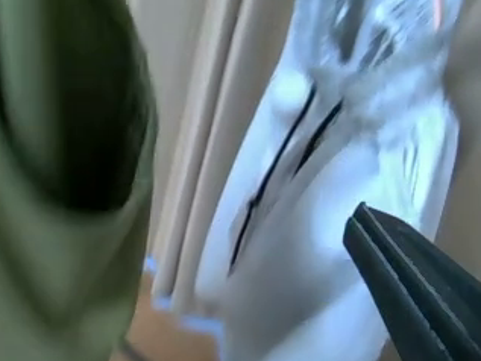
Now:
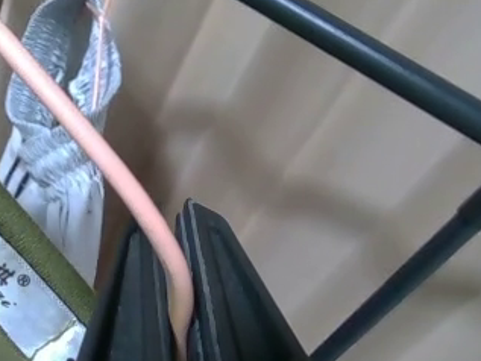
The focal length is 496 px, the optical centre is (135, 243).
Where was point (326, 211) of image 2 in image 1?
out of view
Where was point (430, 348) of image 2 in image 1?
out of view
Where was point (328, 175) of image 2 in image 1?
out of view
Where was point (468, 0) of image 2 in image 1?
out of view
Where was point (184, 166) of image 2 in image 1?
out of view
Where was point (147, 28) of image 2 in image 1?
out of view
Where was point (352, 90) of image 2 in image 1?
out of view
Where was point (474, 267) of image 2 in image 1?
out of view
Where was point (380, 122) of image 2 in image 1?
out of view
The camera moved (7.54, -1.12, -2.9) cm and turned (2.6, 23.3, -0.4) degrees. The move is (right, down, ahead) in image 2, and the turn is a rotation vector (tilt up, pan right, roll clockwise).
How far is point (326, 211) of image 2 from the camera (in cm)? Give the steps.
Match in image 1: out of view, so can't triangulate
Depth ≈ 62.2 cm
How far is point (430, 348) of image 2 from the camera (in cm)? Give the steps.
Match in image 1: out of view, so can't triangulate
Depth ≈ 66.2 cm
